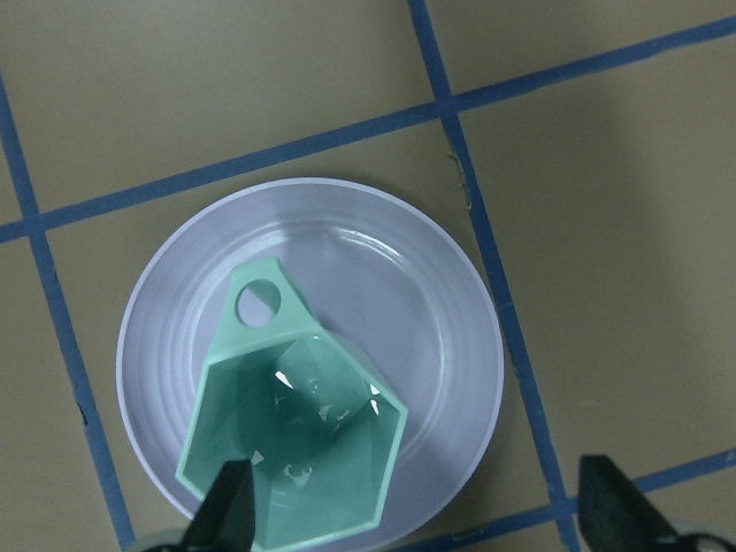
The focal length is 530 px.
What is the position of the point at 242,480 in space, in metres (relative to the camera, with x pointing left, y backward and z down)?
(0.033, -0.135, 0.051)

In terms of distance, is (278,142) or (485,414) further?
(278,142)

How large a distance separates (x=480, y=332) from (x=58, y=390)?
238mm

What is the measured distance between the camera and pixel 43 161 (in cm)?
30.0

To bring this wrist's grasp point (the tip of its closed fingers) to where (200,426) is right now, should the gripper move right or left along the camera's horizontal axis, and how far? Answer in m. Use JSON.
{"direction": "left", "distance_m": 0.078}

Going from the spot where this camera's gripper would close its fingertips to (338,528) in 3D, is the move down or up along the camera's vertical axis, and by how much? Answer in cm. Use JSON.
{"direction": "down", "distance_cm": 3.8}

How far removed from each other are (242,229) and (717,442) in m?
0.294

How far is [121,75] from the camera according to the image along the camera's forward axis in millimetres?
300

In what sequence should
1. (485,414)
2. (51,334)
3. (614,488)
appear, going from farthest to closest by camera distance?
(51,334), (485,414), (614,488)

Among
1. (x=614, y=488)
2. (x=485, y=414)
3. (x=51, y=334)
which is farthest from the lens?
(x=51, y=334)

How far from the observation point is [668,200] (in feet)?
0.998

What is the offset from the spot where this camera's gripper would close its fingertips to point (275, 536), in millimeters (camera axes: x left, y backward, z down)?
(50, -49, 44)

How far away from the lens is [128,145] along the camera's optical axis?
0.300 m

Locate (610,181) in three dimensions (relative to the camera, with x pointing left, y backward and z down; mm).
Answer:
(-136, -303, -55)

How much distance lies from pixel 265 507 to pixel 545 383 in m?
0.168

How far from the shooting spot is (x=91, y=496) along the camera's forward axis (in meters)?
0.302

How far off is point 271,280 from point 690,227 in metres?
0.242

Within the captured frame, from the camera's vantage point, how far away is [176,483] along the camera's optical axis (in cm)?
28.1

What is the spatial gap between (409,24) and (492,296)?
0.161 meters

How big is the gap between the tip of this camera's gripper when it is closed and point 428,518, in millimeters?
134

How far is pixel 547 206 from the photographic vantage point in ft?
0.994

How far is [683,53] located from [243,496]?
0.327 meters

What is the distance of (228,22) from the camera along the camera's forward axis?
30.0 centimetres

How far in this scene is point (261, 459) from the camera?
0.829 feet

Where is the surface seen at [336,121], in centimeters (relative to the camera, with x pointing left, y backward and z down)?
(2.0, -30.2, -8.9)

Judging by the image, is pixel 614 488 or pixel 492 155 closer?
pixel 614 488

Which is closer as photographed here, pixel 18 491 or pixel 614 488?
pixel 614 488
